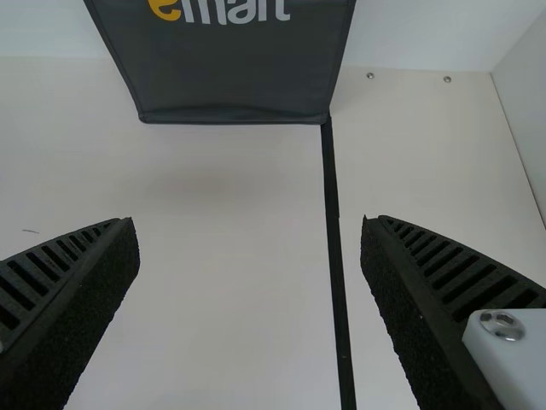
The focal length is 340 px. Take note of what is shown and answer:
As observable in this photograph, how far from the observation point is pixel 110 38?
39.2 cm

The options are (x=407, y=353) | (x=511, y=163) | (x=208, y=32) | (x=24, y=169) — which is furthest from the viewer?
(x=511, y=163)

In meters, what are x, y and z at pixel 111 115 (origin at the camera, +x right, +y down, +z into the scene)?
(-0.258, -0.141, 0.528)

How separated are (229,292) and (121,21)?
1.105 feet

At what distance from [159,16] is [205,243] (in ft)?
0.89

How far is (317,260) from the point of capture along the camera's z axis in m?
0.45

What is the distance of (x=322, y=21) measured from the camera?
0.37 metres

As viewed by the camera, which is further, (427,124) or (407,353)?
(427,124)

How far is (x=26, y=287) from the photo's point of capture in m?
0.08

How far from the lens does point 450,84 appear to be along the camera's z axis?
1.942 feet

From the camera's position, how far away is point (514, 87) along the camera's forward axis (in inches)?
21.62

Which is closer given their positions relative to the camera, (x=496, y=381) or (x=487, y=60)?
(x=496, y=381)

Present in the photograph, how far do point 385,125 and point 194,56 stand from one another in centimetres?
31.5

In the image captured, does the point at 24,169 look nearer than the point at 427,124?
Yes

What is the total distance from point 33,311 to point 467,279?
0.317 feet

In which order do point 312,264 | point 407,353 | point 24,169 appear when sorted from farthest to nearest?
1. point 24,169
2. point 312,264
3. point 407,353

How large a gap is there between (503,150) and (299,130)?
332 mm

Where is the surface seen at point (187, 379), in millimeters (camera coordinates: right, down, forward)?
(-98, 199, 378)

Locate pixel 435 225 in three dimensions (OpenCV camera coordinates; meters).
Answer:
(0.230, 0.030, 0.474)

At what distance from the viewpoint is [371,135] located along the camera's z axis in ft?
1.76

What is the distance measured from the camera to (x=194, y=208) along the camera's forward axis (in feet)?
1.53

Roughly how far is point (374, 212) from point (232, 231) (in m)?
0.20

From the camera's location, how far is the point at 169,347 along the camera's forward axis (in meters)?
0.39
